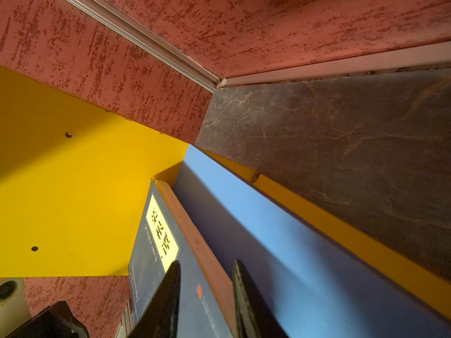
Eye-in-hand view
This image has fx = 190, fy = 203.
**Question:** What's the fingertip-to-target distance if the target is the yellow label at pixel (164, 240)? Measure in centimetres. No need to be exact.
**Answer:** 10 centimetres.

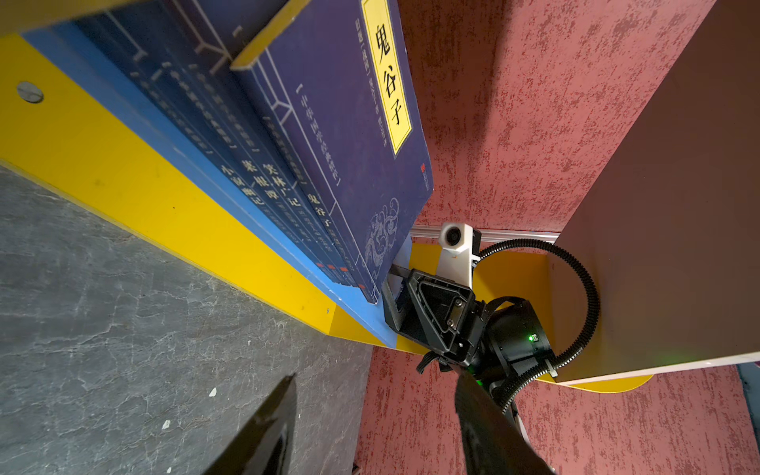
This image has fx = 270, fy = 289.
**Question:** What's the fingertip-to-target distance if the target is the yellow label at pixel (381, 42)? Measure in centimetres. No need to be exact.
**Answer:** 14 centimetres.

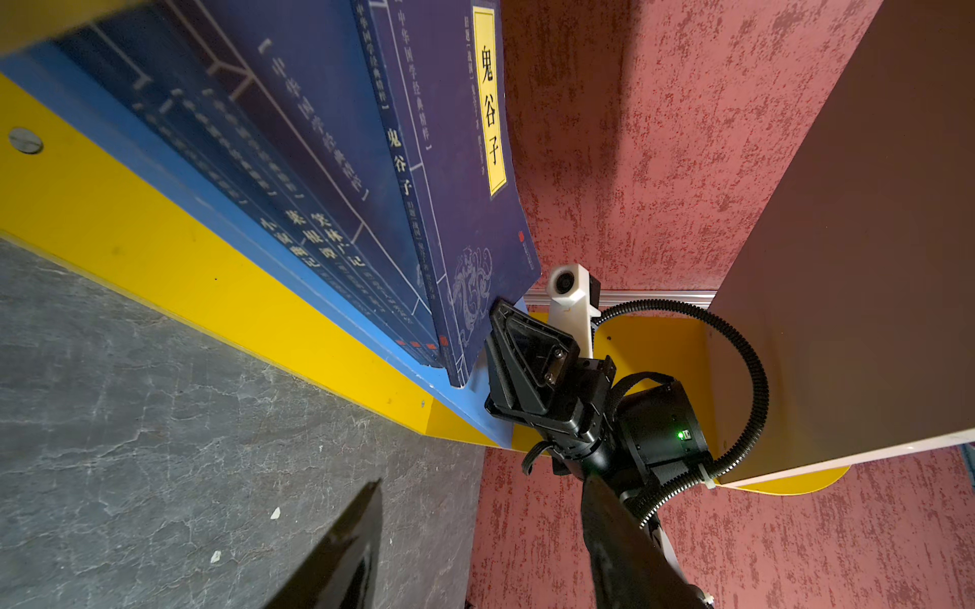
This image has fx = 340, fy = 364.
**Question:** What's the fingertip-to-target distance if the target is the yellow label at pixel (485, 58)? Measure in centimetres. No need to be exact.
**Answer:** 19 centimetres.

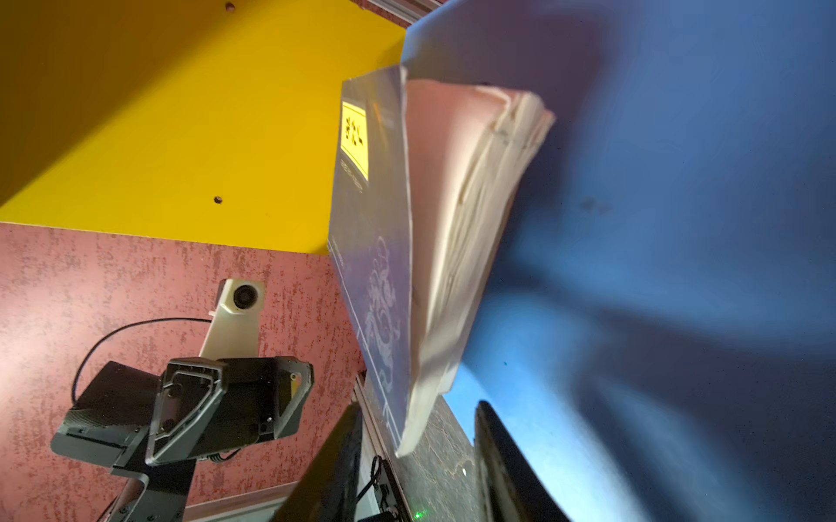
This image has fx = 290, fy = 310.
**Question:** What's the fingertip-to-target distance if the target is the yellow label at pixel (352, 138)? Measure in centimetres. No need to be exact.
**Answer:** 11 centimetres.

